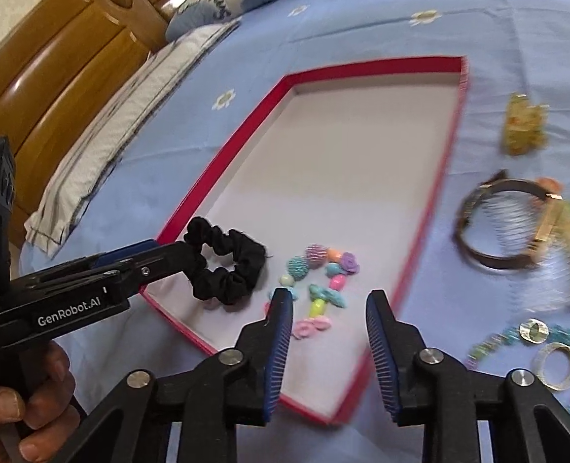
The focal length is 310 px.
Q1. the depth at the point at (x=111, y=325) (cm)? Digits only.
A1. 28.1

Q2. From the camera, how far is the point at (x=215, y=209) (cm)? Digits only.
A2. 29.7

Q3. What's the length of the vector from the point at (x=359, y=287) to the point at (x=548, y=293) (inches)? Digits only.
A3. 4.3

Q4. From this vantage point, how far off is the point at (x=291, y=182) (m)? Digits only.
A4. 0.262

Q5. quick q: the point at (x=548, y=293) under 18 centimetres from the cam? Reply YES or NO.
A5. YES

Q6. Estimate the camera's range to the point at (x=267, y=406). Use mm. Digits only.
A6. 70

